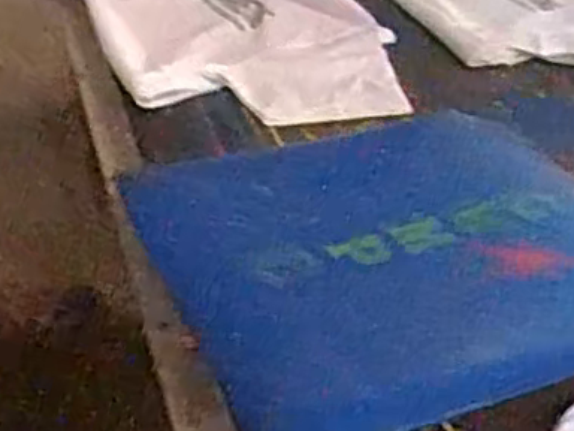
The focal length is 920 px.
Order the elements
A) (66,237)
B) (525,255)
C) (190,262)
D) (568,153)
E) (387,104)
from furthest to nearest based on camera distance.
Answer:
(66,237), (387,104), (568,153), (190,262), (525,255)

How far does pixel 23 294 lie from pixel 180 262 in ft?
3.071

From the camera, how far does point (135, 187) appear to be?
0.937m

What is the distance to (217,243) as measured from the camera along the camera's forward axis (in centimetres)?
84.9

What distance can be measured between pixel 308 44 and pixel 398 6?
0.578ft

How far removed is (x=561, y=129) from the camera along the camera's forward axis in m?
0.963

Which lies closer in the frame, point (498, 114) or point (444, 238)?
point (444, 238)

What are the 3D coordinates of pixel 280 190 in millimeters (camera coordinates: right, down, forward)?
(-6, -24, 892)

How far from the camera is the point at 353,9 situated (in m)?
1.217

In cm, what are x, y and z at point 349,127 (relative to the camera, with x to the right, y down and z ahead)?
(6.7, -9.5, 100.0)

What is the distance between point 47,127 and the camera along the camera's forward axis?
1808 millimetres

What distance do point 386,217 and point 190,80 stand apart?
35.5 centimetres

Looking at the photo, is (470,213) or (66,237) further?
(66,237)

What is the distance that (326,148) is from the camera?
3.127ft

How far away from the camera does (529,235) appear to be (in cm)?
80.1

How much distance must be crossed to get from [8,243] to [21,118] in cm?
24.1

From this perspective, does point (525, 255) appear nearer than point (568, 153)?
Yes

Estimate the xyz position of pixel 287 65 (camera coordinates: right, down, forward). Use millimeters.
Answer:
(1, -184, 1144)

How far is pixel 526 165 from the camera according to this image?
908mm

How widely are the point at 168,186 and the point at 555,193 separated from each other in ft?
1.249

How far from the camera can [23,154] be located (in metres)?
1.835

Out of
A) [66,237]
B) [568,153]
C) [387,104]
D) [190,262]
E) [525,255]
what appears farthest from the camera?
[66,237]

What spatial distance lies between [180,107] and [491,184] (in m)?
0.405
